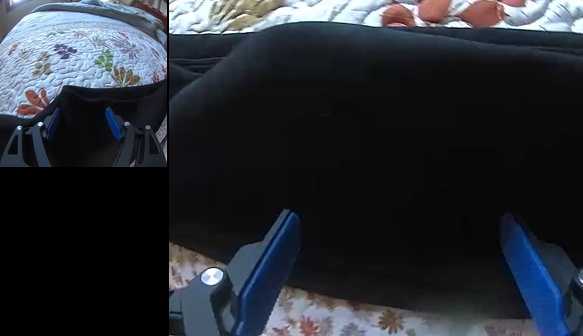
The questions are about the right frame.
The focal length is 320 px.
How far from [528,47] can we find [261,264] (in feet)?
0.444

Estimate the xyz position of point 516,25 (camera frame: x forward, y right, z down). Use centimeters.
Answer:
(13.1, 6.8, -6.9)

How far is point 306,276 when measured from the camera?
16.2cm

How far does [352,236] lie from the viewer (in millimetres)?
147

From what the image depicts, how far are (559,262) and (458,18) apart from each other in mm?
124

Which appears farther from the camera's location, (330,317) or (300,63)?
(330,317)

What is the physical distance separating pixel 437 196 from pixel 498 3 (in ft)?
0.334

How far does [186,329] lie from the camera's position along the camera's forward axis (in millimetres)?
56

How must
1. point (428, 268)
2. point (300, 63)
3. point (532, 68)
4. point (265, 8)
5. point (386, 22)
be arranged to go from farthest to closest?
1. point (265, 8)
2. point (386, 22)
3. point (428, 268)
4. point (300, 63)
5. point (532, 68)

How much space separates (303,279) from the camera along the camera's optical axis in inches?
6.41

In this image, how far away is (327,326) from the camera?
0.530 ft

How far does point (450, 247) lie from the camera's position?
13.2 centimetres

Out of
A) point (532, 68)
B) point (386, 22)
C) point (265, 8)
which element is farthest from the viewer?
point (265, 8)

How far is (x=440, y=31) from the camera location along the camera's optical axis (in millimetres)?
143

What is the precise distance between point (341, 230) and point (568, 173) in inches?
4.05

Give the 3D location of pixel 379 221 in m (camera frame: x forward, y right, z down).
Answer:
(0.139, 0.002, 0.024)

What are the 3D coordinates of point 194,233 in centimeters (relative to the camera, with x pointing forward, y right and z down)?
(19.2, -12.8, 4.9)

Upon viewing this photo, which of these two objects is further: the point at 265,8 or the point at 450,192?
the point at 265,8

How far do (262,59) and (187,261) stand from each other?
19.3cm

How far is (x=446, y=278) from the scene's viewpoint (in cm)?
13.3

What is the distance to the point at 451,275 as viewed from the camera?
0.132 m

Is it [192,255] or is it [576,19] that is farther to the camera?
[192,255]

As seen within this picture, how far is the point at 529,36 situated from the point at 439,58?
0.058 metres
